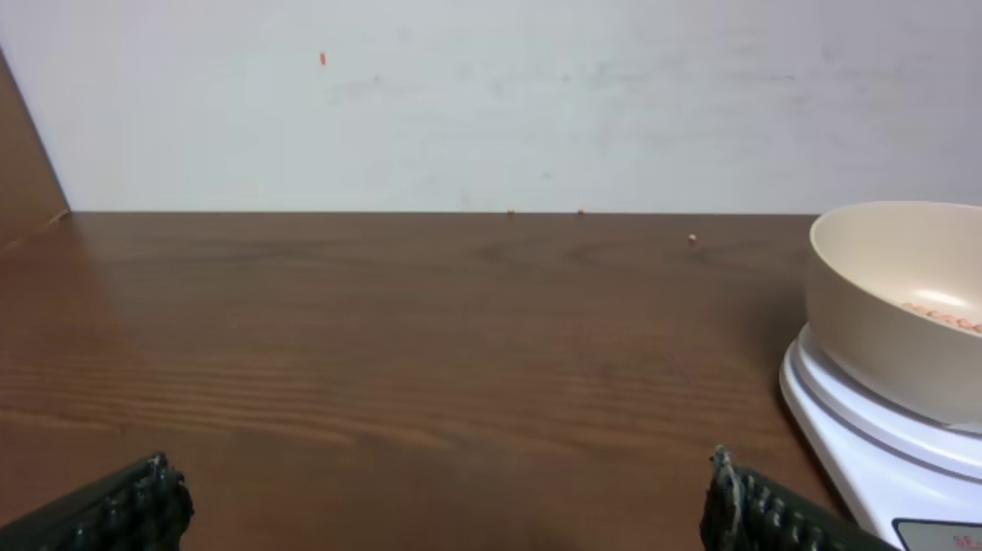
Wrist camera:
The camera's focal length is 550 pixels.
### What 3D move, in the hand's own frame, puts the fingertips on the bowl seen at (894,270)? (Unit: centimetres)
28.8cm to the right / 6.3cm down / 25.3cm forward

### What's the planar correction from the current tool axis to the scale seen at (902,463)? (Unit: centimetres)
22.4cm to the right / 11.6cm down

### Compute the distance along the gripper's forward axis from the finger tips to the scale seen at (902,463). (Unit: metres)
about 0.133m

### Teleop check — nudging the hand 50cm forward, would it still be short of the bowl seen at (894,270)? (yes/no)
no

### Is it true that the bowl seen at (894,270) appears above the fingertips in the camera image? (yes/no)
yes

